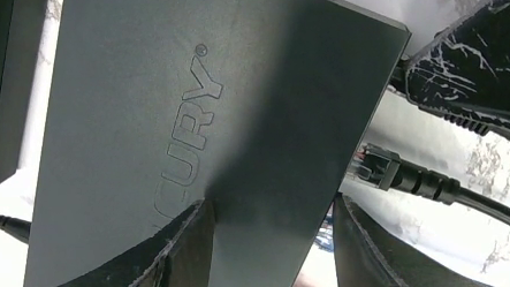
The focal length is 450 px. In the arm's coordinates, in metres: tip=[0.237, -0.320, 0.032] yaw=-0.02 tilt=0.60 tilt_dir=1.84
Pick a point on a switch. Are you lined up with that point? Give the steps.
Switch: at (131, 82)
Where the gripper would land if lowered vertically: (271, 209)
Error right in the image ≈ -0.043 m
Error up in the image ≈ 0.042 m
Image right, in the arm's axes = (cos(yaw), sin(yaw)) = (cos(-0.02), sin(-0.02)) = (1.000, -0.020)
Image up, in the arm's axes = (-sin(yaw), cos(yaw)) = (0.020, 1.000)
Move = error right · image right + error up · image up = -0.043 · (1.000, -0.020) + 0.042 · (0.020, 1.000) = (-0.042, 0.043) m
Goal = tip + move = (0.237, -0.320) + (-0.042, 0.043) = (0.195, -0.277) m
Length of the move = √((-0.042)² + 0.043²) = 0.060 m
Lined up (within 0.02 m)? 0.060 ≥ 0.02, so no
